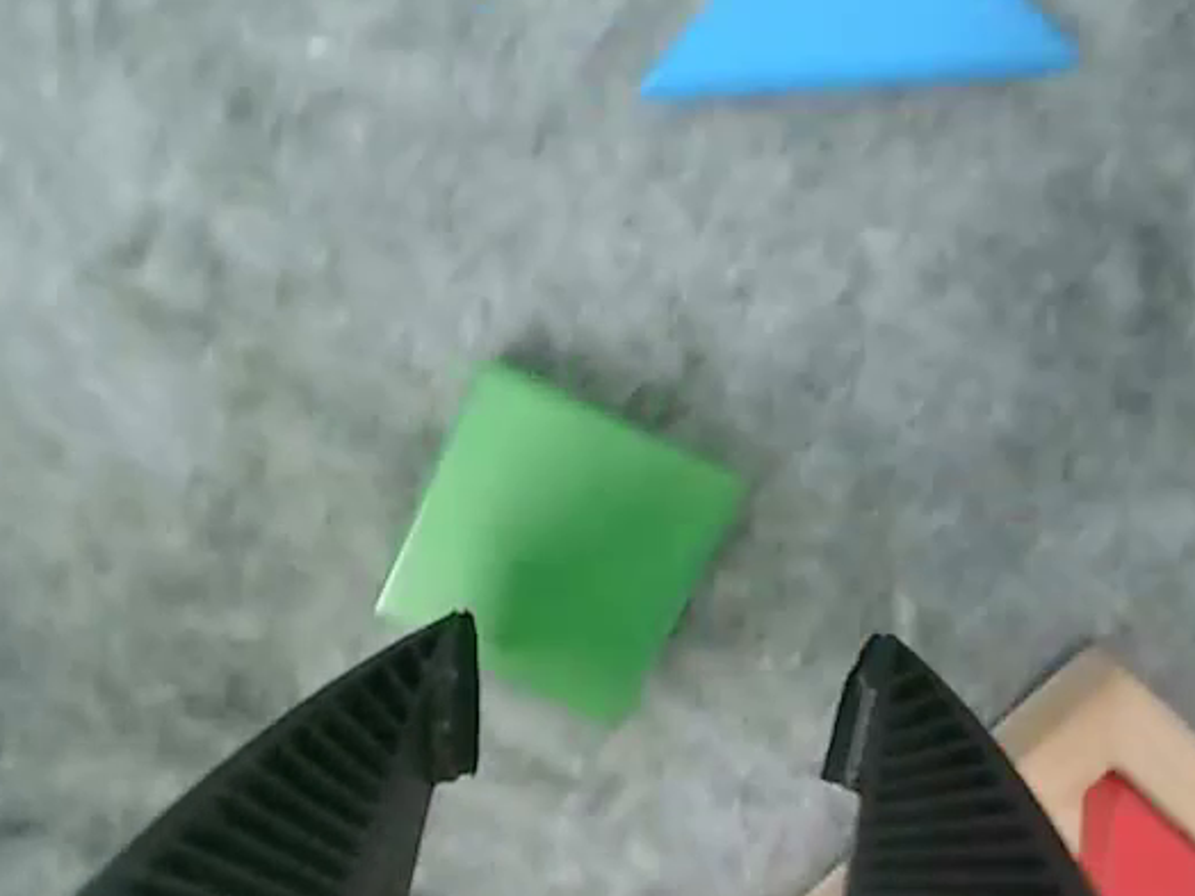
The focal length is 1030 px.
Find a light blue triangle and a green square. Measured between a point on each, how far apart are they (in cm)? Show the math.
Light blue triangle: pixel (817, 14), depth ≈ 11.2 cm
Green square: pixel (568, 527), depth ≈ 12.9 cm
Difference across the image ≈ 6.3 cm
Depth difference = 12.9 - 11.2 = 1.7 cm
Total distance = √(difference across the image² + depth difference²) = √(6.3² + 1.7²) = 6.5 cm
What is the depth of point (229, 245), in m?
0.13
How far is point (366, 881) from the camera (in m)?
0.09
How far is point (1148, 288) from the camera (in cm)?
12.8
